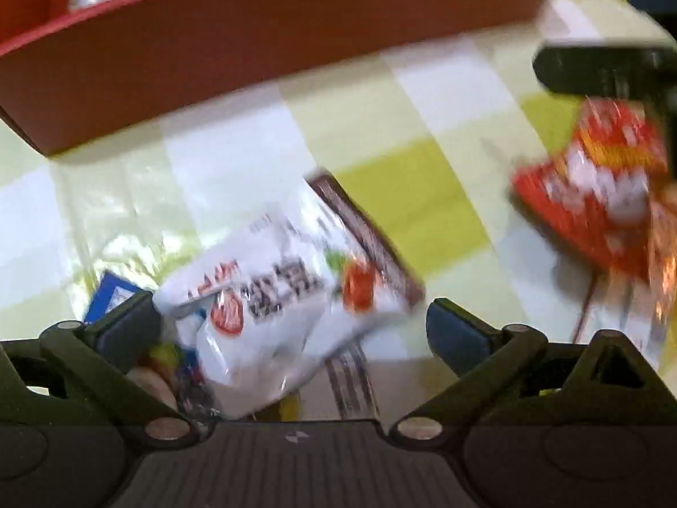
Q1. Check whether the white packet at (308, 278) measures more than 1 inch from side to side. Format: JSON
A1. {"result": true}

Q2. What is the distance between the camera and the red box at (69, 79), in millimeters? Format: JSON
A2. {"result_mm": 142}

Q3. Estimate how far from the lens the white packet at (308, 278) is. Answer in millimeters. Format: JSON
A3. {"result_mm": 152}

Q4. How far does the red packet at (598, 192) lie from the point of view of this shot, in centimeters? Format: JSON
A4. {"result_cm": 15.2}

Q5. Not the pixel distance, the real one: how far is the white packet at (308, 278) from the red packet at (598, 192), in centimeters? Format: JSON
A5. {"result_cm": 13.0}

